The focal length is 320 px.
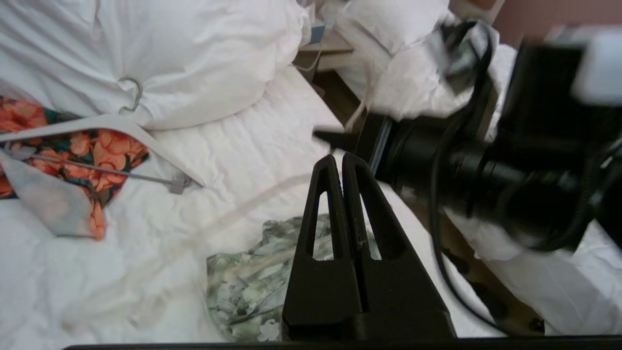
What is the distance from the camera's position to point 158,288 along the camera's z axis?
589mm

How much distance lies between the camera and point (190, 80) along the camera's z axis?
78.8 cm

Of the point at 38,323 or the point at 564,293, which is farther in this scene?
the point at 564,293

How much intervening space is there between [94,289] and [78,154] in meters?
0.318

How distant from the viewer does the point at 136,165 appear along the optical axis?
2.488 feet

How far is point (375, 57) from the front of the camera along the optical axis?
4.965 feet

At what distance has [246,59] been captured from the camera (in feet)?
2.866

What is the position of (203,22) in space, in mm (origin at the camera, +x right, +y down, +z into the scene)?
(-265, -391, 777)

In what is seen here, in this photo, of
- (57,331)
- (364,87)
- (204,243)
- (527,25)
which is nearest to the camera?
(57,331)

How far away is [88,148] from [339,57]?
4.336 feet

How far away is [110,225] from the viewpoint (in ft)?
2.122

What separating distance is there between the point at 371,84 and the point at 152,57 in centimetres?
107.5

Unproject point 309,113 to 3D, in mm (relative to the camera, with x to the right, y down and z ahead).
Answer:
(-1, -223, 1054)

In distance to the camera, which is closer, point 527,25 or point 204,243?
point 204,243

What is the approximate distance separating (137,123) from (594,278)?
1311 mm

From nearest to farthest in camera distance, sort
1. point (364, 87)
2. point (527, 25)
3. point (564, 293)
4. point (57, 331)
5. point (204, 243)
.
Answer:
1. point (57, 331)
2. point (204, 243)
3. point (564, 293)
4. point (364, 87)
5. point (527, 25)

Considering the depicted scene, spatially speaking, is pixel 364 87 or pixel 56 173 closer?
pixel 56 173

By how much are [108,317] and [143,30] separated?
60.6 centimetres

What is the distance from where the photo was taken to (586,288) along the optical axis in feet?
2.972

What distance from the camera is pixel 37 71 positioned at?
70.1cm

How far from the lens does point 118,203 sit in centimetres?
68.2

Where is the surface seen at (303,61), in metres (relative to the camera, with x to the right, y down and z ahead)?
(-0.033, -0.591, 1.563)

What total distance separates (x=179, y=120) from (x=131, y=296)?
45.0cm
